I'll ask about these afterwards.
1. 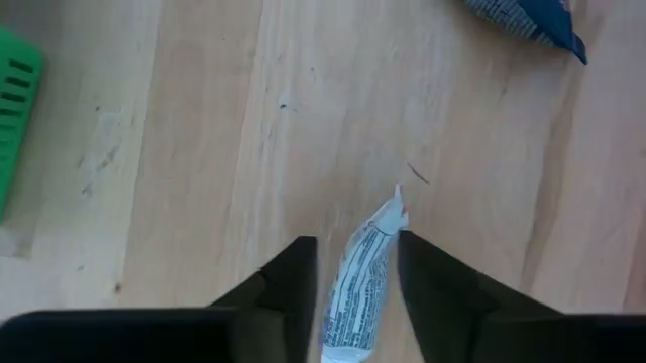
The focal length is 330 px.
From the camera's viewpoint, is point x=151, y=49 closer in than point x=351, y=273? no
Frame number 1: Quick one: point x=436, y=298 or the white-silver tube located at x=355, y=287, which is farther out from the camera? the white-silver tube located at x=355, y=287
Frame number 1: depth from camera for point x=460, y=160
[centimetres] 14.7 centimeters
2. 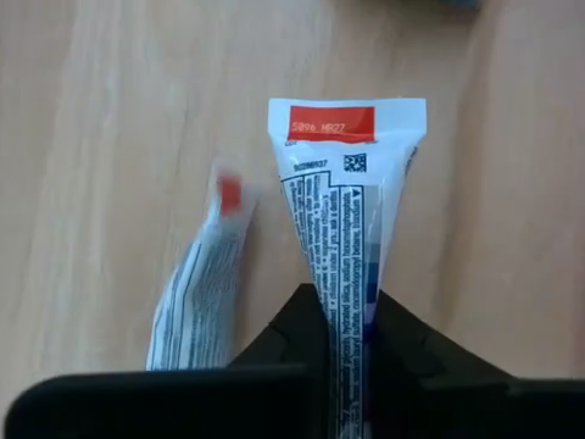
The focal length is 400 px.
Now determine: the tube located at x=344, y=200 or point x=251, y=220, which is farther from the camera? point x=251, y=220
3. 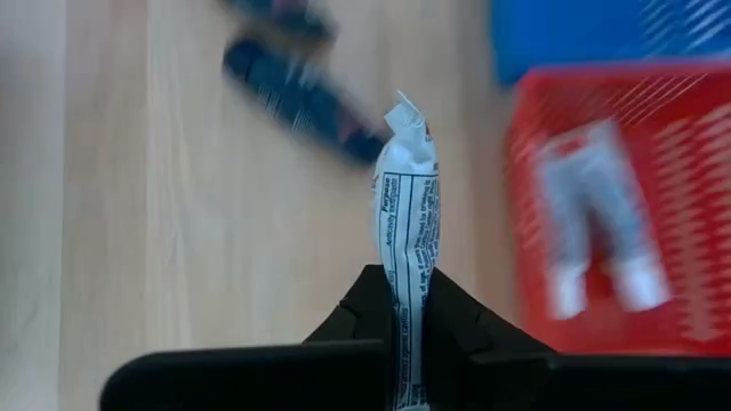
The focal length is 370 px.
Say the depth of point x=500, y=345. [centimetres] 6.0 centimeters
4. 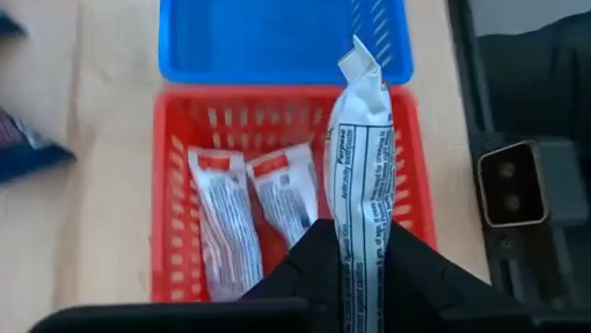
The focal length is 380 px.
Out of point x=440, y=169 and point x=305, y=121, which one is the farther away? point x=440, y=169
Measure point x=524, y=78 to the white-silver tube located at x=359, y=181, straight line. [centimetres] 52.7 centimeters
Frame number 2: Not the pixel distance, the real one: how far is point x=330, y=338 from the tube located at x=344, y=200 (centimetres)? 2.8 centimeters
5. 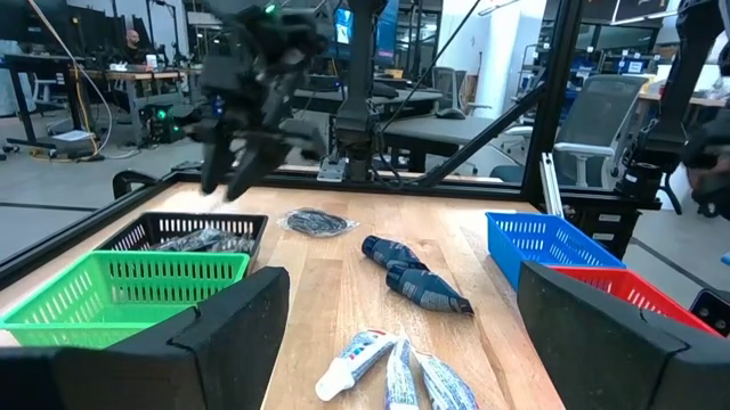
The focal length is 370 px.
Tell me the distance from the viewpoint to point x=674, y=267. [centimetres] 203.0 centimeters
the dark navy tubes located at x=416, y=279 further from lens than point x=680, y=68 no
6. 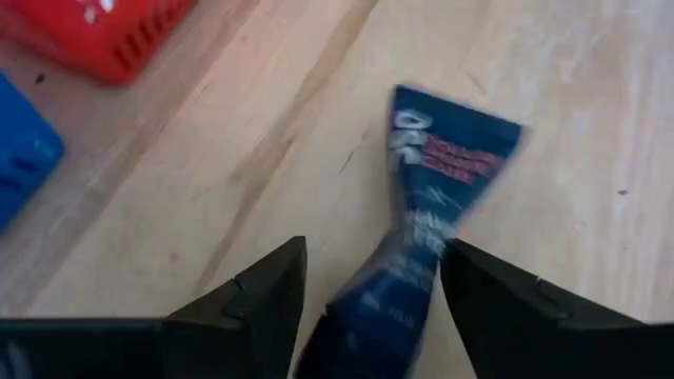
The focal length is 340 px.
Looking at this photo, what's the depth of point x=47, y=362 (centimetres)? 3.5 centimeters
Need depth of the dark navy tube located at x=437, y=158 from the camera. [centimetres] 10.4 centimeters
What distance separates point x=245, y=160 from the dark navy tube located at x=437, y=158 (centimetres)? 6.6 centimeters
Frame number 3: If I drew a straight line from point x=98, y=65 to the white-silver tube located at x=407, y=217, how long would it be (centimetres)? 23.2 centimeters
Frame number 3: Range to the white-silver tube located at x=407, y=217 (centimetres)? 8.3 centimeters
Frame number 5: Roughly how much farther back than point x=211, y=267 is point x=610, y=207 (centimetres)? 39.0 centimeters
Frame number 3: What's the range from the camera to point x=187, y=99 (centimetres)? 21.5 centimeters
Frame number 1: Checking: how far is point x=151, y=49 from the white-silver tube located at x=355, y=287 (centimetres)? 14.2 centimeters
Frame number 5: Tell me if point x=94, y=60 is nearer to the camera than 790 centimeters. yes
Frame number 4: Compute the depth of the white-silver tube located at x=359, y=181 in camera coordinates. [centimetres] 8.5 centimeters
